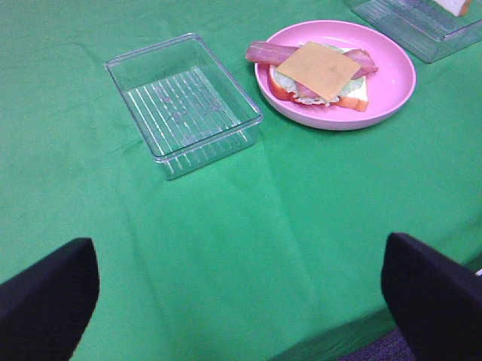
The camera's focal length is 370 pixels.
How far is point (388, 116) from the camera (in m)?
0.458
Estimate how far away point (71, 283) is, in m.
0.102
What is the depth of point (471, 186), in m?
0.419
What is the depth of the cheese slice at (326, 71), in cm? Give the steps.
Real size ≈ 8.4 cm
Opposite edges: (294, 52), (345, 83)
Size in pixels = √((345 - 294)² + (83 - 52)²) = 60 px
Distance = focal length × real size / size in pixels = 370 × 8.4 / 60 = 51.8 cm
